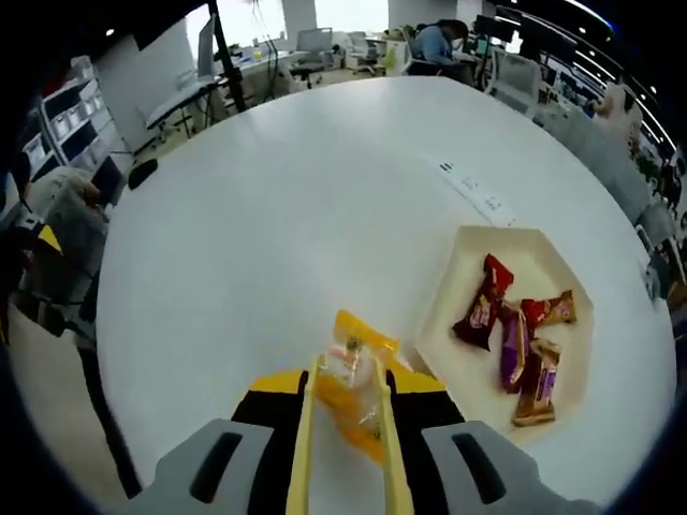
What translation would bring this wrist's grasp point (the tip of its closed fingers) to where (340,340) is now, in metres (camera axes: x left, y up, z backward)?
(0.017, -0.004, -0.041)

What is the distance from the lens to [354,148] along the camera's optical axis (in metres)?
0.306

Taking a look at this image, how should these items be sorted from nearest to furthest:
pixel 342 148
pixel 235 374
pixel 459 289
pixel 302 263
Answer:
pixel 235 374 → pixel 459 289 → pixel 302 263 → pixel 342 148

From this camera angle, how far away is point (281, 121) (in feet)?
1.244

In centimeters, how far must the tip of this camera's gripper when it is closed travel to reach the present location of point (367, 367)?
2.5

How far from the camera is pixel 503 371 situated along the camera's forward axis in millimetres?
136

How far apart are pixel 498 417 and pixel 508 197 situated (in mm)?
273

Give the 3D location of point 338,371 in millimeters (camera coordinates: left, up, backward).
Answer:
(6, -76, -148)

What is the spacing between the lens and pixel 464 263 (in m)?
0.193

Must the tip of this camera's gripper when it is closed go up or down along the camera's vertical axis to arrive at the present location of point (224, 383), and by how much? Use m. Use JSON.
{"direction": "down", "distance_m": 0.048}

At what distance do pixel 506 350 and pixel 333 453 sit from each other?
0.160 m

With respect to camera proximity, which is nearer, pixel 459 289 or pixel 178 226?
pixel 459 289

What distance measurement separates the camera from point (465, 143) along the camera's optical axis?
0.319 metres

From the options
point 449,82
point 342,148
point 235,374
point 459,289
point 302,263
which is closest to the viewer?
point 235,374

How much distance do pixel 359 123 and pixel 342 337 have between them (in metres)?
0.360

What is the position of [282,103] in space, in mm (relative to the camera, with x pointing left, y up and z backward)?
(162, 403, -445)

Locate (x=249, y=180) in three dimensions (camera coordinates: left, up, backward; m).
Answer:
(0.138, 0.118, -0.283)

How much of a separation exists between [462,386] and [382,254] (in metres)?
0.139

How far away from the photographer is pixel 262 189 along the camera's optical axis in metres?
0.270

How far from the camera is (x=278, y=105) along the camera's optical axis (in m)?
0.439

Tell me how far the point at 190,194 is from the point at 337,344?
0.318m

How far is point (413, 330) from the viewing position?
175 mm

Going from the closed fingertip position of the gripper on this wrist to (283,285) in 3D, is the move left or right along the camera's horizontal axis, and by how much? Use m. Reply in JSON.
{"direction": "left", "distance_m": 0.069}

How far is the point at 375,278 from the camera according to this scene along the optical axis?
0.658 ft

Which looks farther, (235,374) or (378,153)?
(378,153)

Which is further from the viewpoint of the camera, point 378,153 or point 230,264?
point 378,153

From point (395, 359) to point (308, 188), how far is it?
21.4 cm
